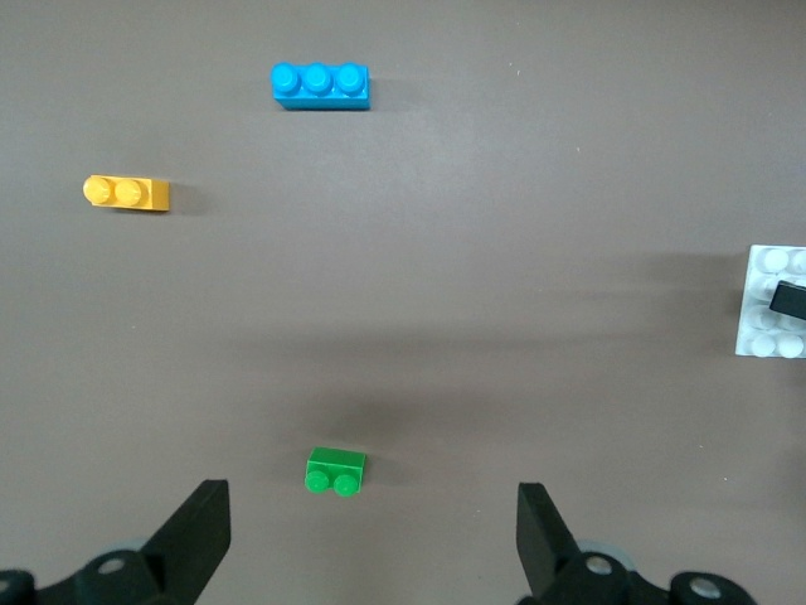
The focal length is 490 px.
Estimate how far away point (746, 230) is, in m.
0.543
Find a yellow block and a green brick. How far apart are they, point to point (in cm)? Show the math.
Yellow block: at (113, 192), depth: about 49.1 cm
Green brick: at (334, 469), depth: about 54.0 cm
Gap across the image: about 36.7 cm
Depth gap = 54.0 - 49.1 = 4.9 cm
Total distance = sqrt(gap across the image^2 + depth gap^2) = sqrt(36.7^2 + 4.9^2) = 37.0 cm
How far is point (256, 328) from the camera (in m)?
0.559
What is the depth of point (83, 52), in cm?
51.1
